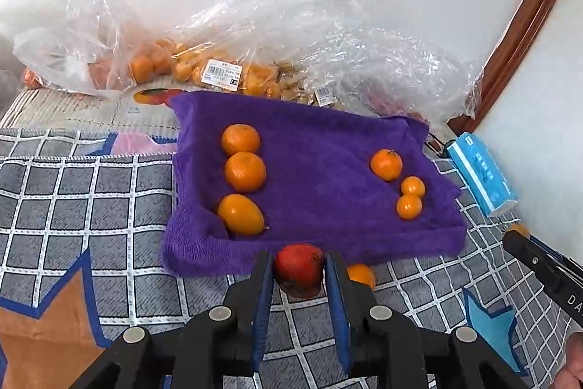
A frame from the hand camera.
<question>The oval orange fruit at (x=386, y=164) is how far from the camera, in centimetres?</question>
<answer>Its depth is about 35.9 cm.</answer>
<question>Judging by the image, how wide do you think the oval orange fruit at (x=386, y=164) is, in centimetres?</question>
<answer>Close to 4.4 cm.</answer>
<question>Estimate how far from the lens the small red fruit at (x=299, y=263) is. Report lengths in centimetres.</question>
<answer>Roughly 11.1 cm from the viewpoint.</answer>
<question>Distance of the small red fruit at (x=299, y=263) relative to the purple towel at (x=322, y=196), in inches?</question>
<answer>About 8.2 in.</answer>
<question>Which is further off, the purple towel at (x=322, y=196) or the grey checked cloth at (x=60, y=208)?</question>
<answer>The purple towel, it's more distant.</answer>
